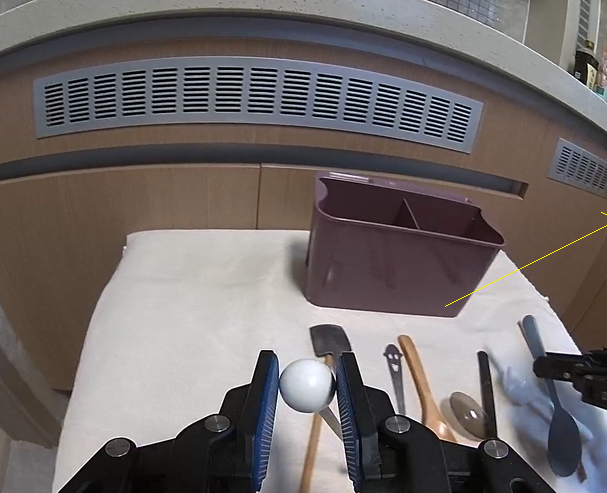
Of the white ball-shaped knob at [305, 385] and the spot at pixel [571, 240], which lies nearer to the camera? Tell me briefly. I'd say the white ball-shaped knob at [305, 385].
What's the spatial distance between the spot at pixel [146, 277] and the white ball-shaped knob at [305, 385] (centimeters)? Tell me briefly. Close to 28.1 cm.
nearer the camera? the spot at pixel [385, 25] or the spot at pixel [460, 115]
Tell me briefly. The spot at pixel [385, 25] is closer to the camera.
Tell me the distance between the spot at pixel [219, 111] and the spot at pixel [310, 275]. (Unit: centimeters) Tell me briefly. Best guess: 21.1 cm.
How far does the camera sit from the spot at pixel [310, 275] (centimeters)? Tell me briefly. The depth is 30.7 cm.
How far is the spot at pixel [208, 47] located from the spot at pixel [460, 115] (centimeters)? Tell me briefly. About 32.4 cm.
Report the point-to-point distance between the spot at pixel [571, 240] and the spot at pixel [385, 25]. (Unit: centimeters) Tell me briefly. Just about 60.6 cm.
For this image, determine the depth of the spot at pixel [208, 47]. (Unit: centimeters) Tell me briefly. I'd say 30.3 cm.
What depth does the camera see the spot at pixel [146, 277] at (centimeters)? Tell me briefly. About 32.5 cm.
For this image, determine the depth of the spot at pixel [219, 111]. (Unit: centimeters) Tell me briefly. Approximately 34.5 cm.
